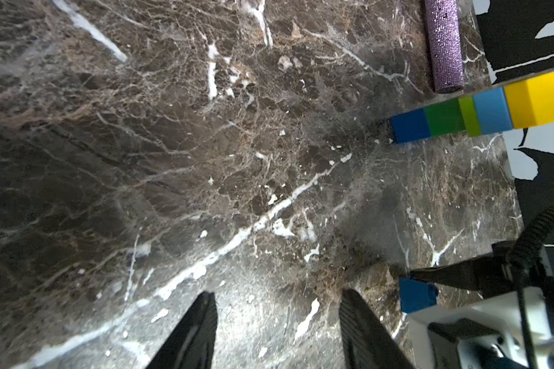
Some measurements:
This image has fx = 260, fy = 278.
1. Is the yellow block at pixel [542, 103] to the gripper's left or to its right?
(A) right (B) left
A
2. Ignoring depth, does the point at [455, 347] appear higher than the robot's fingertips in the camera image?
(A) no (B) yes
A
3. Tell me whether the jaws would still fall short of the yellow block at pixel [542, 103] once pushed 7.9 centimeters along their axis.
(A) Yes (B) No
A
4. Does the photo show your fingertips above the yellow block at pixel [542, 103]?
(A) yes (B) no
B
